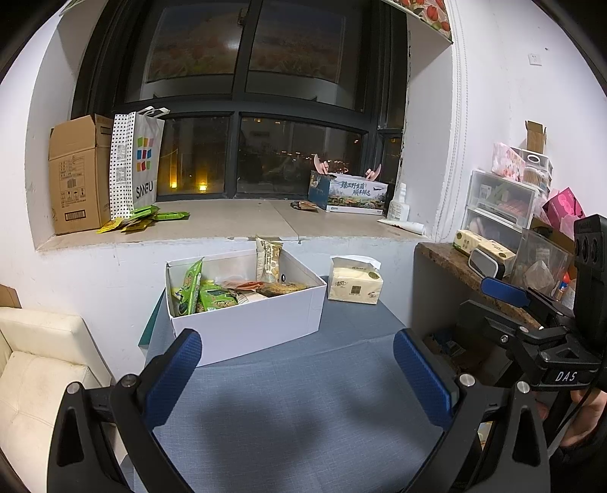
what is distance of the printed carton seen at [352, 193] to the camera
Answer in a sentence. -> It's about 96.0 cm away.
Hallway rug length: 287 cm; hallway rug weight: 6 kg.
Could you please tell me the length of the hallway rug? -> The hallway rug is 287 cm long.
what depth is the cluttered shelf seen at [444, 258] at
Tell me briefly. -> Estimated at 67.3 cm.
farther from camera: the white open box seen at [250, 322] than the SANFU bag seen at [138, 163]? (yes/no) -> No.
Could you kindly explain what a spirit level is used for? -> A spirit level is used to check whether a surface is perfectly horizontal or vertical.
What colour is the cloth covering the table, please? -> Greyish blue.
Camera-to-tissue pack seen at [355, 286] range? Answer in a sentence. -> It's 57.5 cm away.
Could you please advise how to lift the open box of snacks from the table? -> Keep it level, supporting both sides.
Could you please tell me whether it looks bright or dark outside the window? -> Dark, with a few glowing lights.
